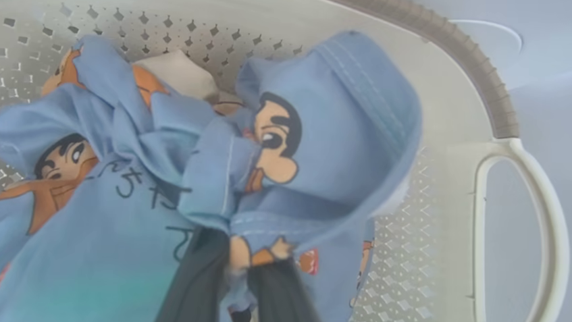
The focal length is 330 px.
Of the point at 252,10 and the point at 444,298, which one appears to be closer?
the point at 252,10

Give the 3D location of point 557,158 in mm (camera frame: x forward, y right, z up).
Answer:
(399, 301, 4)

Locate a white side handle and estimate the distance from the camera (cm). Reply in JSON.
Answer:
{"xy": [552, 240], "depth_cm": 16.8}

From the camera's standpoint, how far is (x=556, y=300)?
168mm

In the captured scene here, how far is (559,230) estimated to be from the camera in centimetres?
16.7

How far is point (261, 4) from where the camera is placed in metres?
0.142

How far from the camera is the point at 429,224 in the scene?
0.225 metres

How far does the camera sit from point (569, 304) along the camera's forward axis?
1.243ft

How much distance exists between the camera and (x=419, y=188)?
9.01 inches

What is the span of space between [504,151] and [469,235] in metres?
0.052

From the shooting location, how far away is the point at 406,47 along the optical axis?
0.176 metres

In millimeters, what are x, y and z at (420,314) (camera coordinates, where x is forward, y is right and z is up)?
(223, 82, -95)

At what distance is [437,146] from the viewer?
0.693 ft

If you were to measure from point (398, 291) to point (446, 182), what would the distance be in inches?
3.19

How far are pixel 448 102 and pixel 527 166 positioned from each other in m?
0.048

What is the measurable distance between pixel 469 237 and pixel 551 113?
11.88 inches
